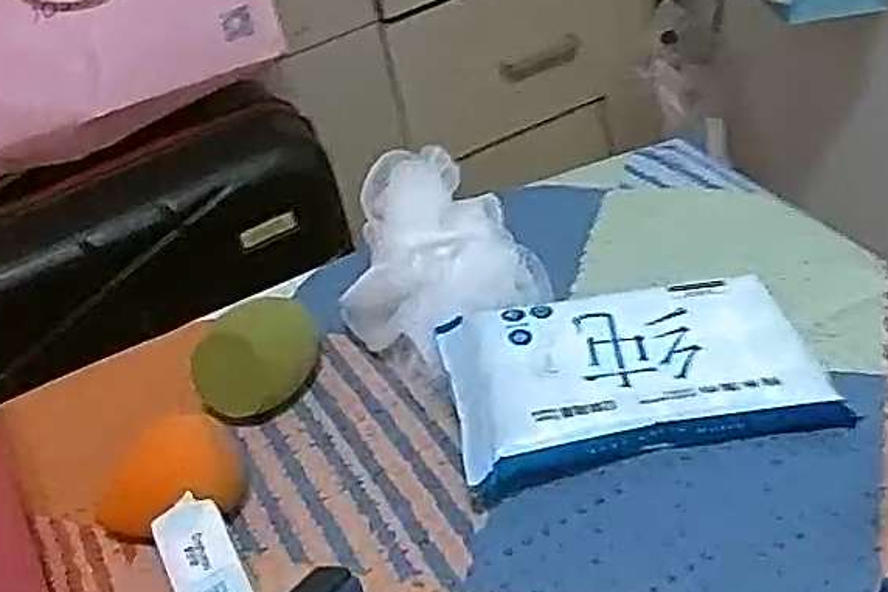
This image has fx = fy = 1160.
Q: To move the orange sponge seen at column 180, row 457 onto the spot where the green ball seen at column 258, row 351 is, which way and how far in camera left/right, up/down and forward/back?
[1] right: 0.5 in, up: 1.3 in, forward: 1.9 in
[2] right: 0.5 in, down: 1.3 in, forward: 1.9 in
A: 1
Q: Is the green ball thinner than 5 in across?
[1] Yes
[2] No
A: 1
